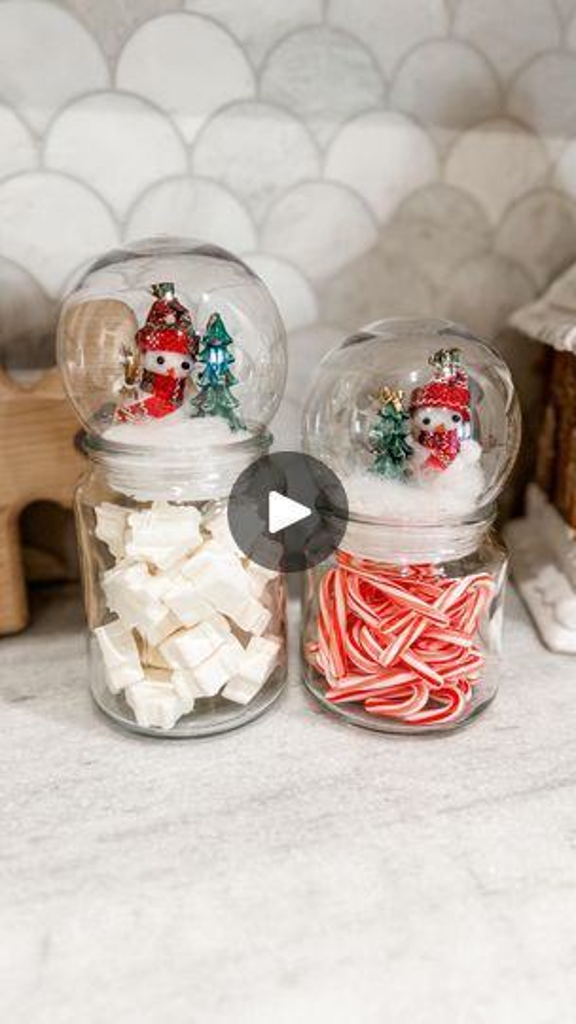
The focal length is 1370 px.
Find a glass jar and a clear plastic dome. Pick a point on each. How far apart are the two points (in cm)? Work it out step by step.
Glass jar: pixel (173, 484), depth ≈ 66.5 cm
Clear plastic dome: pixel (171, 346), depth ≈ 66.6 cm
Difference across the image ≈ 6.7 cm
Depth difference = 66.6 - 66.5 = 0.1 cm
Straight-line distance = sqrt(difference across the image^2 + depth difference^2) = sqrt(6.7^2 + 0.1^2) = 6.7 cm
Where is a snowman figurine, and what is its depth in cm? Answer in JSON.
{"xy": [162, 357], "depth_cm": 66.7}
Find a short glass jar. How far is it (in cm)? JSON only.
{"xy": [410, 524], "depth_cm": 66.9}
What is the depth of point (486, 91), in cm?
82.1
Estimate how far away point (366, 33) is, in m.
0.793
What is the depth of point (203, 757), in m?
0.673
